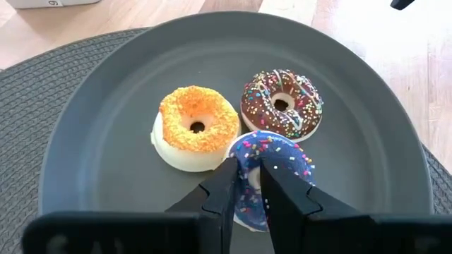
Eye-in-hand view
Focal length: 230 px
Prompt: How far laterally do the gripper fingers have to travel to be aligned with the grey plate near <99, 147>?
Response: Left by 0.086 metres.

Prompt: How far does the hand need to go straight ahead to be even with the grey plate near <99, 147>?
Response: Approximately 0.026 metres.

